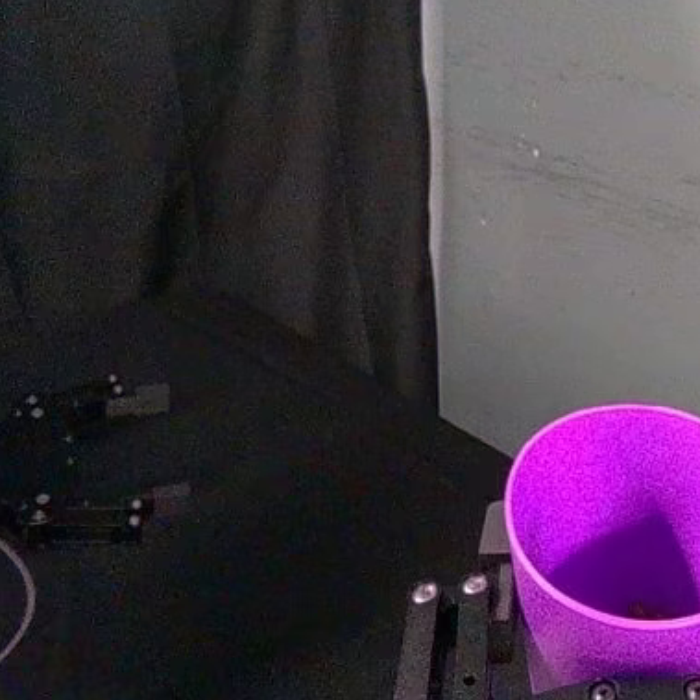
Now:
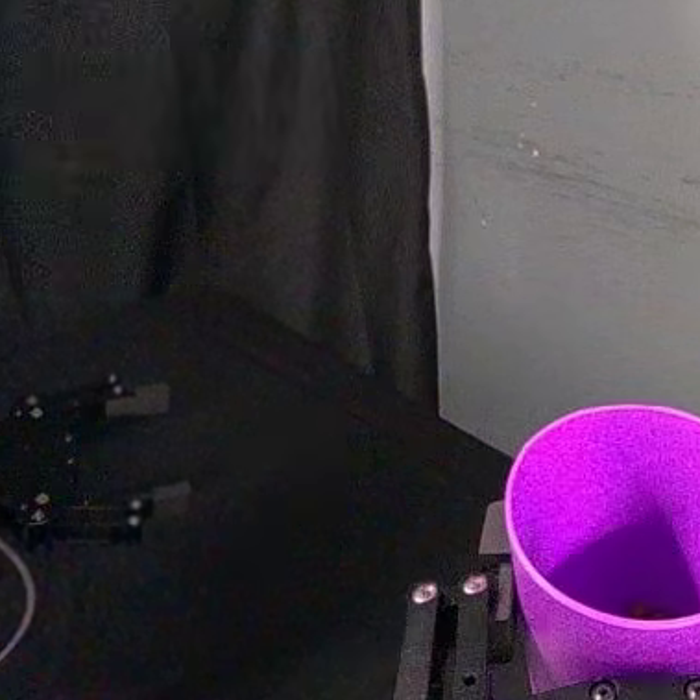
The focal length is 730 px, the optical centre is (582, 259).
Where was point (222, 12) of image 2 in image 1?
[222, 11]
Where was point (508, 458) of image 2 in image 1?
[508, 459]
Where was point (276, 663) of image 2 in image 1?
[276, 664]
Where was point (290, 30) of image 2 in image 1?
[290, 29]
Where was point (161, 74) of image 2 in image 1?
[160, 73]
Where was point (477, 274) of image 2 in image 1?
[476, 274]
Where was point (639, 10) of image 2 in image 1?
[640, 10]
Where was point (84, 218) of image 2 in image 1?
[82, 218]
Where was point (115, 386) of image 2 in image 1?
[115, 386]
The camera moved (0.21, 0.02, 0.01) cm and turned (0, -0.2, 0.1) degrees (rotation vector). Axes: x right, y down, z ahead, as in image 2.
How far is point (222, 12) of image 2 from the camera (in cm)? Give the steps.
Same point in image 1: (222, 11)
Lens distortion: small
With the camera's turn undone = (222, 11) rotated by (0, 0.2, -0.1) degrees = (225, 12)
Parallax in x = 225 - 222 = 3 px, too small to triangulate
Depth ~ 81.8 cm
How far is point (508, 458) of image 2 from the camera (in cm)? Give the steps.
Same point in image 1: (508, 459)
Lens distortion: small
With the camera's turn undone = (508, 459) rotated by (0, 0.2, -0.1) degrees = (511, 459)
Parallax in x = 511 - 508 = 3 px, too small to triangulate
Depth ~ 61.6 cm
